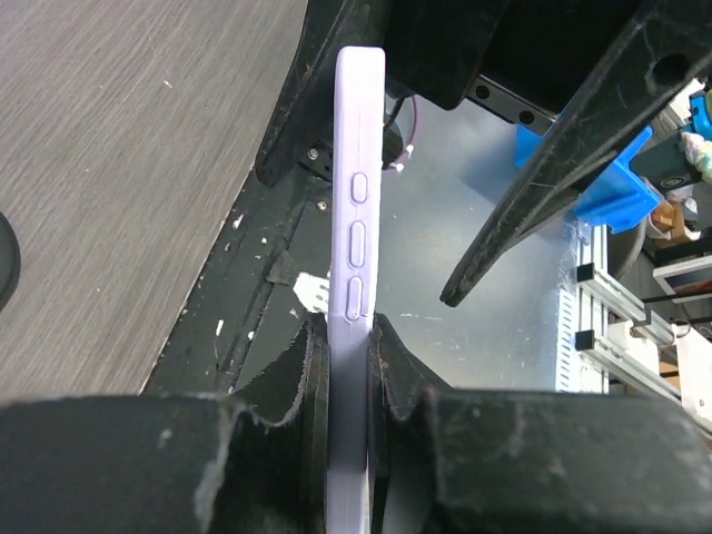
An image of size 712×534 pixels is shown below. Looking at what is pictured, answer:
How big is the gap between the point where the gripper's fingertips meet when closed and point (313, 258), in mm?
269

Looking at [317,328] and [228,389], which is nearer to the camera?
[317,328]

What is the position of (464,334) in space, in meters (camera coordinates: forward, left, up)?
(0.500, -0.123, -0.074)

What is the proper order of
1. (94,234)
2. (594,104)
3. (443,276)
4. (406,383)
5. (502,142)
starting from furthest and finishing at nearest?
1. (502,142)
2. (443,276)
3. (94,234)
4. (594,104)
5. (406,383)

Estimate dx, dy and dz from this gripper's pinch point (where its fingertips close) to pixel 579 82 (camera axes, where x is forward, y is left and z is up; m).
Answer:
(0.003, -0.082, 0.084)

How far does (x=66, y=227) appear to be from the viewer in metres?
0.307

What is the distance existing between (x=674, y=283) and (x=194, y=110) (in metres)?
3.187

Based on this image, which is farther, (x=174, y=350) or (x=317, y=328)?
(x=174, y=350)

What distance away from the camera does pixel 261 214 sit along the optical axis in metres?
0.399

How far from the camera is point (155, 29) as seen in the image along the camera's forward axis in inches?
15.32

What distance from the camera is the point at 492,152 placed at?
0.634 metres

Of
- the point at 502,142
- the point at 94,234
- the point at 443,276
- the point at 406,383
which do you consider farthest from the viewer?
the point at 502,142

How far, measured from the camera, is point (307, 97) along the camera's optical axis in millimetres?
135

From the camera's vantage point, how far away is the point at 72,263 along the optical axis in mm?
304

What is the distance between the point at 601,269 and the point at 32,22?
2.415ft

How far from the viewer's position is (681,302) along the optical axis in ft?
8.582

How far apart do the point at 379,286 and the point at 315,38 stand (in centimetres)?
33.5

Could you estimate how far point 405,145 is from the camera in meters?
0.533

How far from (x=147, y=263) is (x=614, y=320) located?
0.701 meters

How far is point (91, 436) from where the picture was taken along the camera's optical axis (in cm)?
3.2

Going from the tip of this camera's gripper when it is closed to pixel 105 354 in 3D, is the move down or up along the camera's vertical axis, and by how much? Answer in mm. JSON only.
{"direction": "down", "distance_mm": 41}

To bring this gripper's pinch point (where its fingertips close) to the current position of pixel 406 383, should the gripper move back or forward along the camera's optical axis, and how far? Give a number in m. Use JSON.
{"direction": "back", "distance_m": 0.063}

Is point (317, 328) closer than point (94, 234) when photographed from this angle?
Yes

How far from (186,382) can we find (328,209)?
0.685 ft

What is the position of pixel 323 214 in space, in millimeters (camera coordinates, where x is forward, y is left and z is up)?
(433, 34, 55)

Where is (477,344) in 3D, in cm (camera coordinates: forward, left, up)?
(50.8, -14.0, -8.7)
